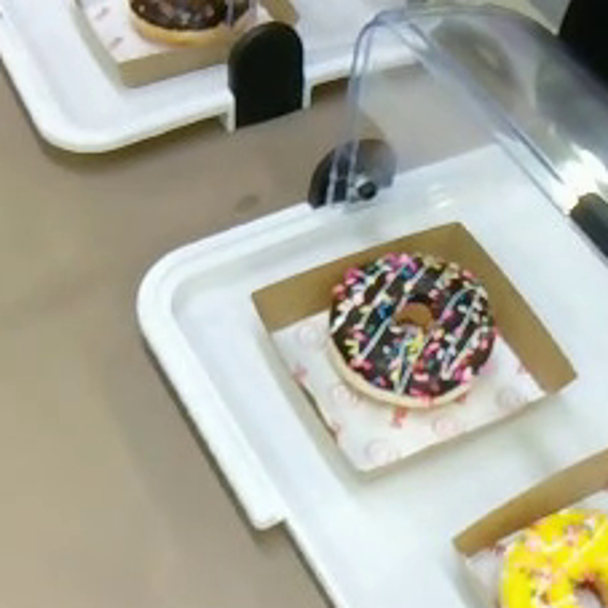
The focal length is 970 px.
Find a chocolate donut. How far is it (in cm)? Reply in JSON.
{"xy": [413, 317], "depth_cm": 53.0}
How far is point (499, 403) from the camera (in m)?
0.534
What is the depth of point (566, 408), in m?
0.549
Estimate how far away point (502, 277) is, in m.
0.558
